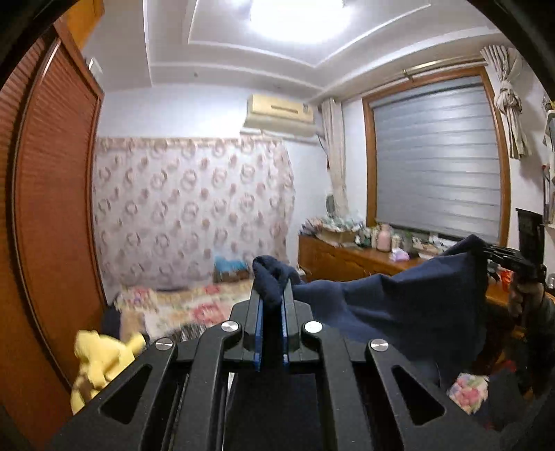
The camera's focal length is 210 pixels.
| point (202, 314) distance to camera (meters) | 1.18 |
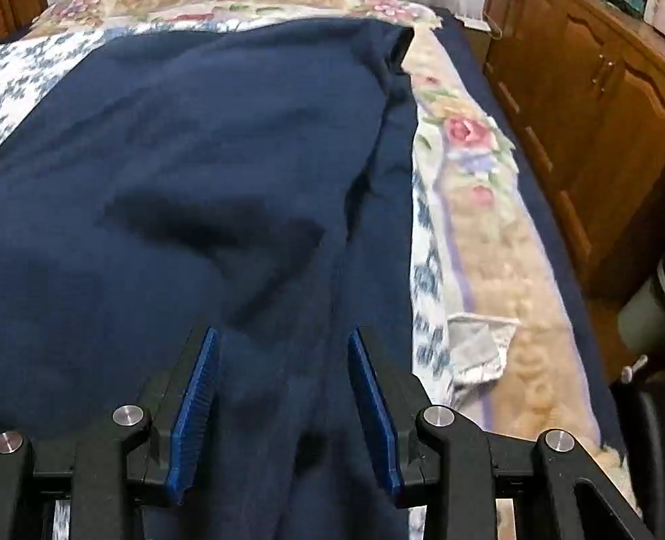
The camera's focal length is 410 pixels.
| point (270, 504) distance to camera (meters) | 0.11 |
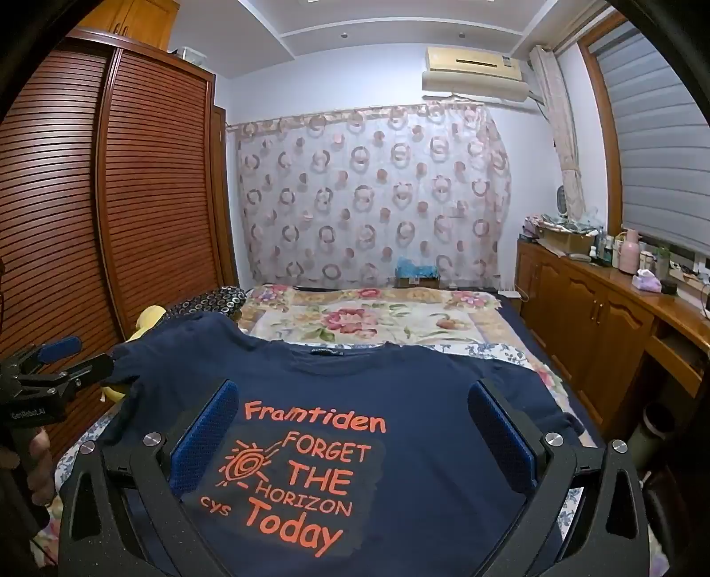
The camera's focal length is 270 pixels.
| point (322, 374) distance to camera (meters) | 0.39 |
